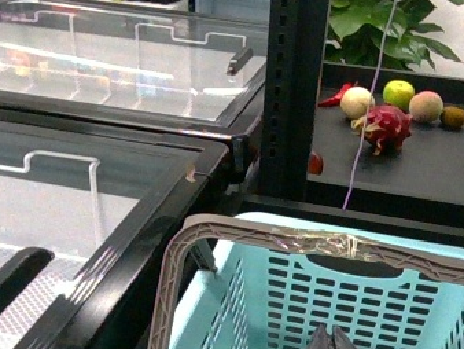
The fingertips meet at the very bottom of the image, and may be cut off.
<question>distance from camera to the taped handle seen at <280, 239> (millimeters)? Spell it out.</question>
<answer>Three hundred ninety millimetres.</answer>
<question>hand lined up w/ the taped handle seen at <280, 239> to within 50 millimetres? True or false?</question>
<answer>False.</answer>
